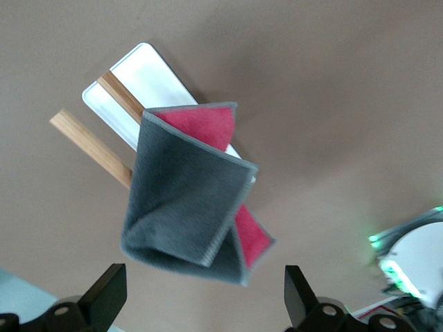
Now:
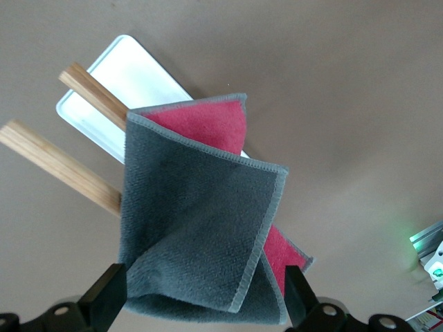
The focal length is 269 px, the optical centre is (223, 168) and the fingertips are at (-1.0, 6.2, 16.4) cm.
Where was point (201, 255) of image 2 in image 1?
[186, 221]
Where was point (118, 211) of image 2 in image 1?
[129, 184]
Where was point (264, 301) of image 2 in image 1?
[231, 265]
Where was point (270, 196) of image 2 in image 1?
[242, 185]
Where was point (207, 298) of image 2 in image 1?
[187, 253]
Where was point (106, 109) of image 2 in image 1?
[128, 106]
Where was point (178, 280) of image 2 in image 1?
[168, 238]
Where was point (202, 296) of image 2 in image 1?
[184, 251]
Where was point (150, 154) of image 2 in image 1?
[156, 144]
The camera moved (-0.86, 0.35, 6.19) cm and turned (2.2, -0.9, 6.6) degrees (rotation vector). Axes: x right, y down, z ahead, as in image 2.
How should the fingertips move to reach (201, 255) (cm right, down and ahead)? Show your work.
In image 1: (186, 221)
Lens distortion: small
Without the rotation = (186, 221) rotated by (-2.2, 0.9, -6.6) degrees = (197, 235)
Disparity in y = 235 - 255 = -20 px
Pixels from centre = 235 - 168 = 67 px
Depth = (focal length × move down - pixels from centre × move ahead) / disparity = (269 × 0.35 - 67 × 6.19) / (-20) = (94.15 - 414.73) / (-20) = -320.58 / (-20) = 16.0 cm
Right of the camera = (x - centre x) × depth / focal length = (201 - 223) × 16.0 / 269 = -1.3 cm
Down from the camera = (y - centre y) × depth / focal length = (255 - 168) × 16.0 / 269 = 5.2 cm
From the fingertips = (right, down, depth) - fingertips = (-1.3, 5.2, 16.0) - (-1.0, 6.2, 16.4) = (-0.3, -1.0, -0.4) cm
Would closing now pinch that exact spot? maybe
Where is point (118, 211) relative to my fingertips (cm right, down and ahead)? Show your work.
In image 1: (129, 184)
Lens distortion: small
Without the rotation = (129, 184) rotated by (-2.2, 0.9, -6.6) degrees = (136, 205)
Disparity in x = 136 - 118 = 18 px
Pixels from centre = 136 - 223 = -87 px
Depth = (focal length × move right - pixels from centre × move ahead) / disparity = (269 × (-0.86) - (-87) × 6.19) / 18 = (-231.34 - (-538.53)) / 18 = 307.19 / 18 = 17.1 cm
Right of the camera = (x - centre x) × depth / focal length = (118 - 223) × 17.1 / 269 = -6.7 cm
Down from the camera = (y - centre y) × depth / focal length = (211 - 168) × 17.1 / 269 = 2.7 cm
From the fingertips = (right, down, depth) - fingertips = (-6.7, 2.7, 17.1) - (-1.0, 6.2, 16.4) = (-5.7, -3.5, 0.7) cm
Would closing now pinch that exact spot? no
